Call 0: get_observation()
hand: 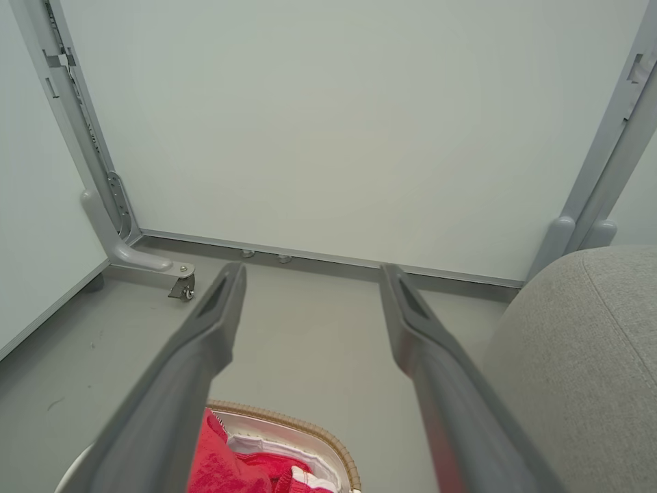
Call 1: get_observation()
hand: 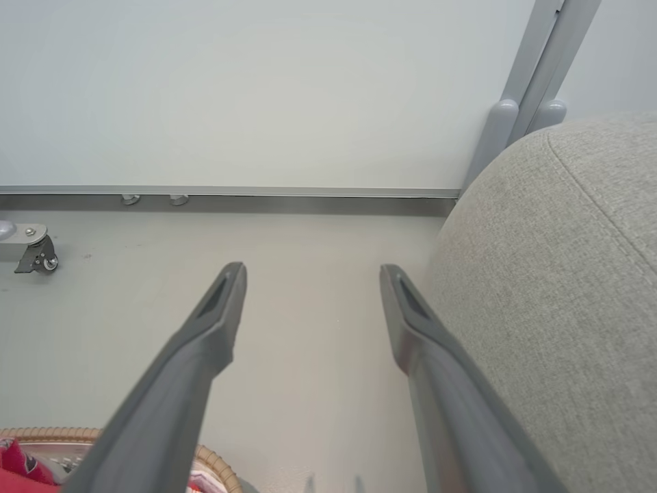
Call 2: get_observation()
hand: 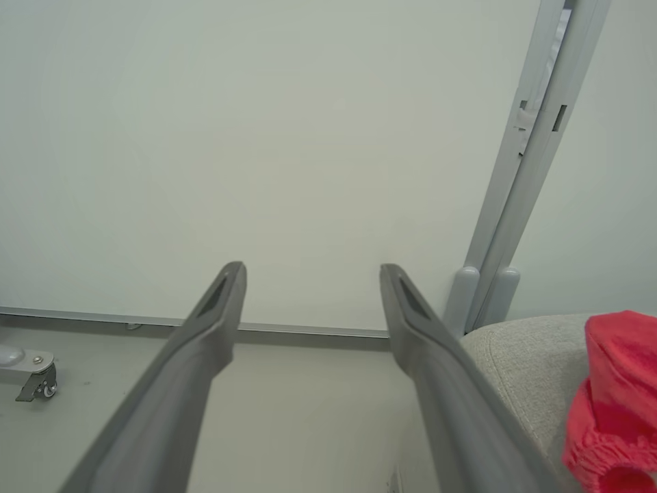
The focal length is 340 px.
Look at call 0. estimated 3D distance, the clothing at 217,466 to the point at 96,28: 69.4 centimeters
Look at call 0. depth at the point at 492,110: 51.3 centimeters
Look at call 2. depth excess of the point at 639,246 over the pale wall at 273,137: 7.3 centimeters
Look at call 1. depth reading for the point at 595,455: 13.9 centimeters
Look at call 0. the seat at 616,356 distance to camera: 26.5 centimeters
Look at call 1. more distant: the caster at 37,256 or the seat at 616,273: The caster
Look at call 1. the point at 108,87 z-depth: 42.2 centimeters
